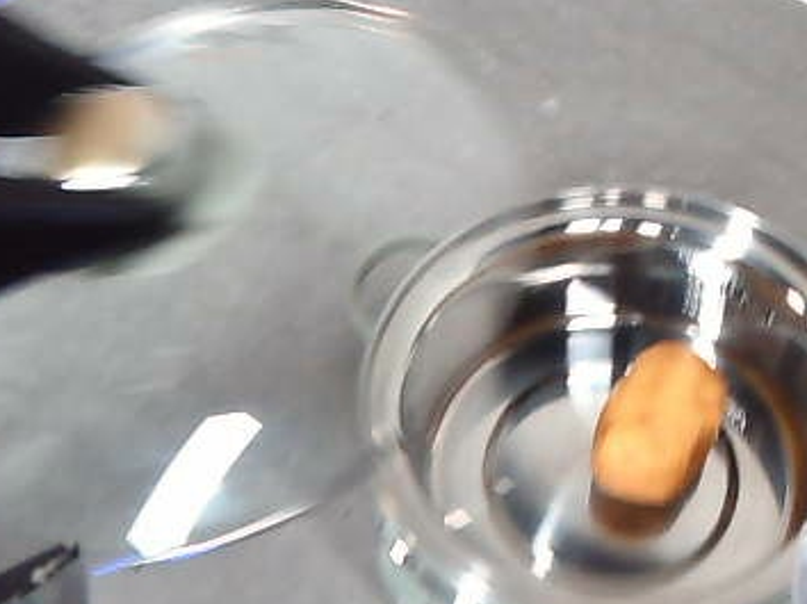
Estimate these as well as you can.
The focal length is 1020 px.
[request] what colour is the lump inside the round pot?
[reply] It's orange.
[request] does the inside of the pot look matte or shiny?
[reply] It's shiny, with lots of bright reflections on the walls.
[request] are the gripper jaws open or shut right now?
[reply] The dark jaws at the left are partly open, with a tan thing visible between them.
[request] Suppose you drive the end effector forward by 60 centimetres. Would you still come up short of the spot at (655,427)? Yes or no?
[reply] No.
